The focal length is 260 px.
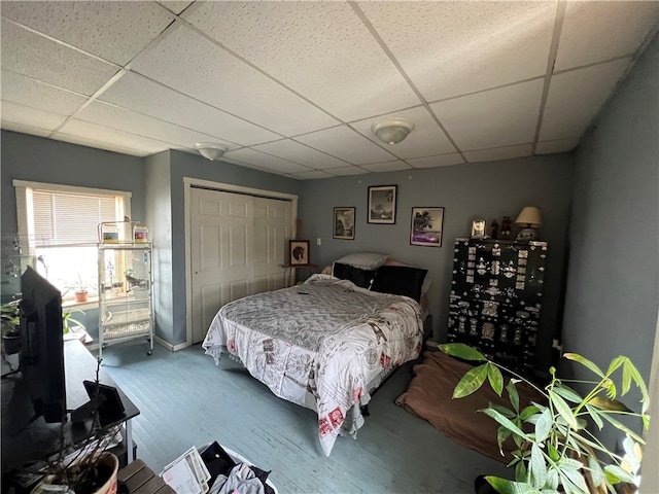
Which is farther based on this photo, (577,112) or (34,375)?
(577,112)

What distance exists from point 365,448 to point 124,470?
1442mm

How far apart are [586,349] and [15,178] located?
4693 mm

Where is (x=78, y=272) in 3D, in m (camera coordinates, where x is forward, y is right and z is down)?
(2.93, -2.78, 0.28)

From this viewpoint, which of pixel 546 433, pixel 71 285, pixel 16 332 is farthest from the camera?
pixel 71 285

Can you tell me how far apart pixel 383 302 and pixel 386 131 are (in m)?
1.76

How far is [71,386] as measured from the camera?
4.32 feet

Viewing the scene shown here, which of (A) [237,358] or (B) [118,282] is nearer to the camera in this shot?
(A) [237,358]

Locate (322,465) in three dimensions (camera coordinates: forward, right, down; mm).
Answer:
(1675, -43, 1390)

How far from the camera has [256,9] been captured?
992mm

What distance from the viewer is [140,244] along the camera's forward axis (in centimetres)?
308

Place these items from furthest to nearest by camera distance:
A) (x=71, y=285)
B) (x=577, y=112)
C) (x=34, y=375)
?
1. (x=71, y=285)
2. (x=577, y=112)
3. (x=34, y=375)

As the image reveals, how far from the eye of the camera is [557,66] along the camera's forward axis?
1279mm

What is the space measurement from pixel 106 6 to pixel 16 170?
99.9 inches

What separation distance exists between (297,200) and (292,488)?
149 inches

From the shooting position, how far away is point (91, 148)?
2879 millimetres

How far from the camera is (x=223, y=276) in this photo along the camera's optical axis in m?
3.61

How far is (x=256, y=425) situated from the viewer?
1991 millimetres

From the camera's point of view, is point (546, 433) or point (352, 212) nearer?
point (546, 433)

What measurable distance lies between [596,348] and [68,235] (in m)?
4.47

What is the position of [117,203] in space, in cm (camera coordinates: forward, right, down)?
(317, -255, -53)

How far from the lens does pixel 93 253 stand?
9.84 ft

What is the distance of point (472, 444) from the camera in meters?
1.86
